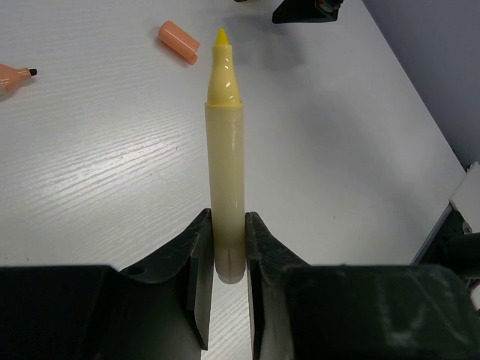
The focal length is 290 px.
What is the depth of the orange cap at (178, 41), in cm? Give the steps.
Physical size ≈ 3.9 cm
Opposite edges: (161, 27), (194, 53)
Apparent size = √((194 − 161)² + (53 − 27)²) = 42 px
Distance from the camera = focal length × physical size / apparent size = 290 × 3.9 / 42 = 26.9 cm
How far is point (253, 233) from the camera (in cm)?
10.8
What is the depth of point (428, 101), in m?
0.63
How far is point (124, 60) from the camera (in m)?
0.27
